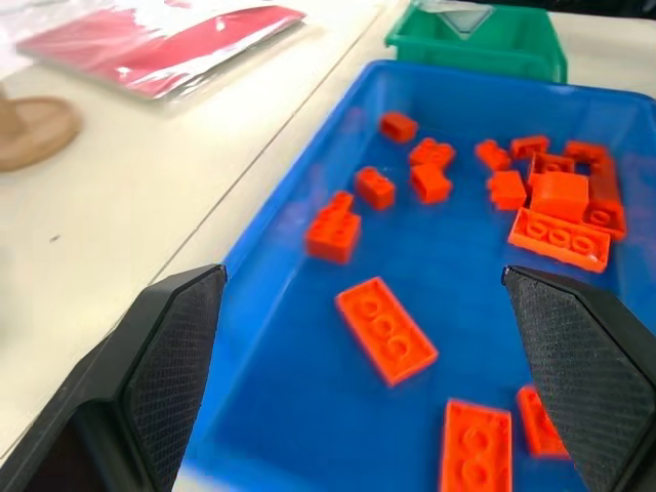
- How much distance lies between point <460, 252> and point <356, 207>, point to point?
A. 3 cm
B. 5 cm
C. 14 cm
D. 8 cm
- D
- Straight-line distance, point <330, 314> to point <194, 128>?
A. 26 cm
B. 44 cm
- A
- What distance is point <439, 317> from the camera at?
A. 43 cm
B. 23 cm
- B
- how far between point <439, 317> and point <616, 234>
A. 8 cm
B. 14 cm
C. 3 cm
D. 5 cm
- B
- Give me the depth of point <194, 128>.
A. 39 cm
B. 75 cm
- A
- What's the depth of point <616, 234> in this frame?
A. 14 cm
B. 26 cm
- B
